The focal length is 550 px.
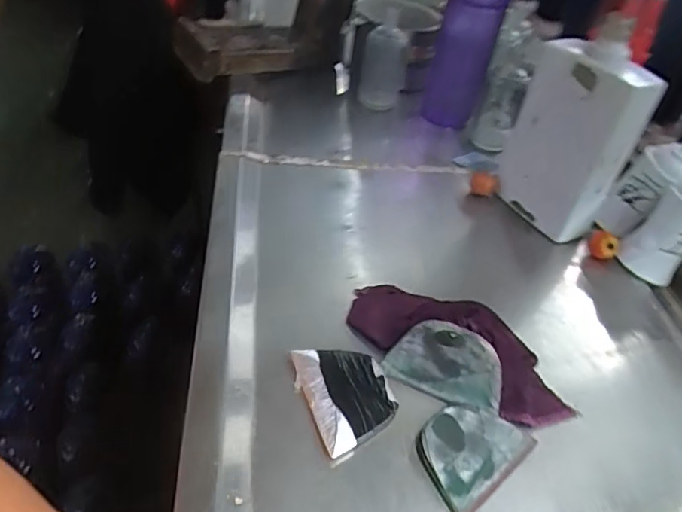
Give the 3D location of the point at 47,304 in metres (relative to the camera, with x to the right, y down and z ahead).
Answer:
(-0.543, 0.090, 1.012)

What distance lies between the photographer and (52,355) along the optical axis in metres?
0.92

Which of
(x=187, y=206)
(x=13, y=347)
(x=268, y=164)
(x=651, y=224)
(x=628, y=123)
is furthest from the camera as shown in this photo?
(x=187, y=206)

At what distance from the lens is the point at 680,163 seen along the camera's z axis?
0.54 metres

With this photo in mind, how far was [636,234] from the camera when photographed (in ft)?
1.81

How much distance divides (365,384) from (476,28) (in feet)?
1.66

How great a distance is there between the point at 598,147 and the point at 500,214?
0.421 feet

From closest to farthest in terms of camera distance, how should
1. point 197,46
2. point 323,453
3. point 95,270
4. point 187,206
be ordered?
point 323,453 < point 197,46 < point 95,270 < point 187,206

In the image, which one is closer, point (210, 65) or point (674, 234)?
point (674, 234)

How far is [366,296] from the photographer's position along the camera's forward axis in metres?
0.46

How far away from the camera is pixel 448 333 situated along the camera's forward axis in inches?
16.07

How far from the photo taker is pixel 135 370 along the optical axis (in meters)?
0.91

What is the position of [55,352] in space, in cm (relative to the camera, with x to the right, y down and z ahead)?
(-48.4, 16.4, 92.5)

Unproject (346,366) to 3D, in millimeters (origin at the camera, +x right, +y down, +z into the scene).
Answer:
(4, 81, 399)

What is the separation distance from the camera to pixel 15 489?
268 millimetres

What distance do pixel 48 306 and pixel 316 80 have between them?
64.2 centimetres

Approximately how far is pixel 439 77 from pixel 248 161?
0.31 meters

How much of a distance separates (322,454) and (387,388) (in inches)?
2.66

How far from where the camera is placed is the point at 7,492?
0.26 m

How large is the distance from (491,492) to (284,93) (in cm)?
62.7

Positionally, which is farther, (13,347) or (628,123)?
(13,347)

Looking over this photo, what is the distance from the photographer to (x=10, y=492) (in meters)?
0.26

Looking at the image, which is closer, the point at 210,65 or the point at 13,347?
the point at 210,65
